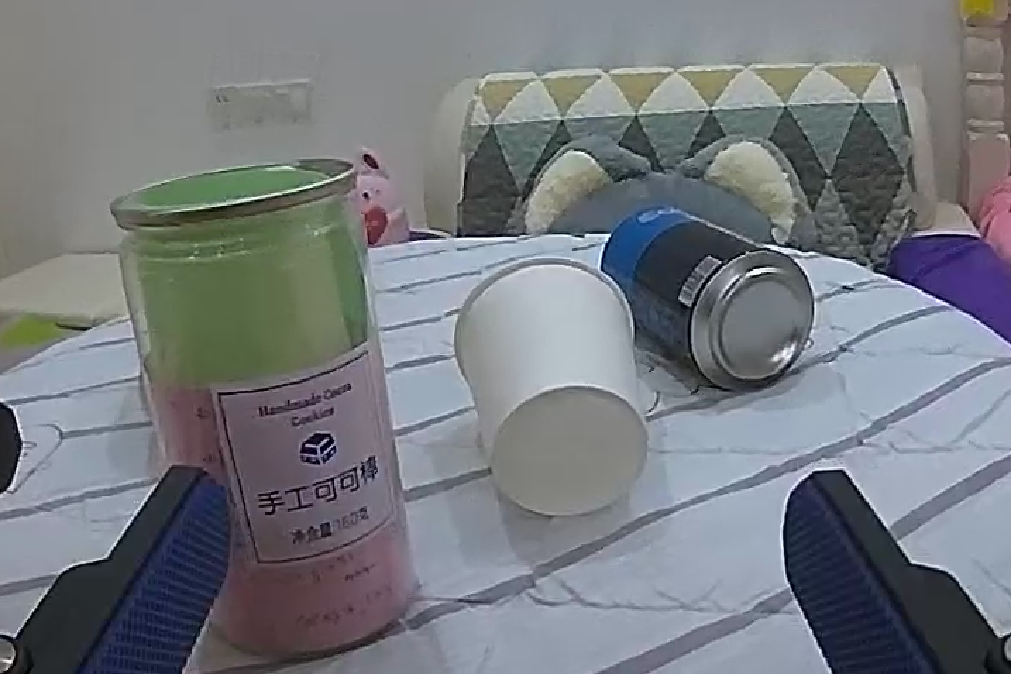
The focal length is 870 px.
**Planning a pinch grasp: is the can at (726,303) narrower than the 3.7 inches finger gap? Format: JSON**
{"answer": true}

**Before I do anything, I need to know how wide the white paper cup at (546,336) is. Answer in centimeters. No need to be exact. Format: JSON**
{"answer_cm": 6}

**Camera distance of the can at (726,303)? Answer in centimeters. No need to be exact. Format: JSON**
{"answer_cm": 36}

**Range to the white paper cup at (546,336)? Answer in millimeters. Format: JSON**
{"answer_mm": 297}

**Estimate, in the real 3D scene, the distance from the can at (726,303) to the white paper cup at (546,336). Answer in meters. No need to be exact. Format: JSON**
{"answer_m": 0.10}

